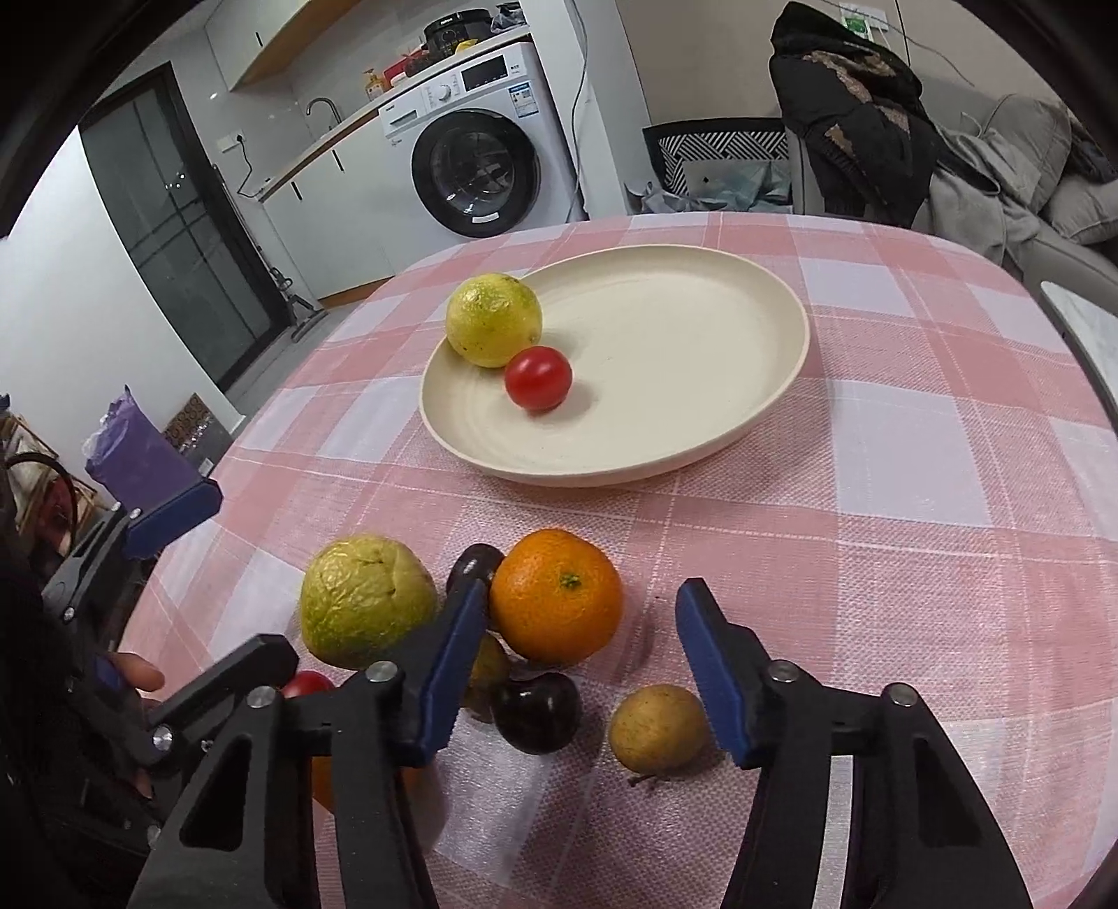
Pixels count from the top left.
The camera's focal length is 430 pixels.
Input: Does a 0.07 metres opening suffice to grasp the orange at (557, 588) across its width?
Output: yes
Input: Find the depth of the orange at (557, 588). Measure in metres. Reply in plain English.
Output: 0.11 metres, roughly.
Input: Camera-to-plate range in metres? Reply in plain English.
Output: Roughly 0.21 metres from the viewpoint.
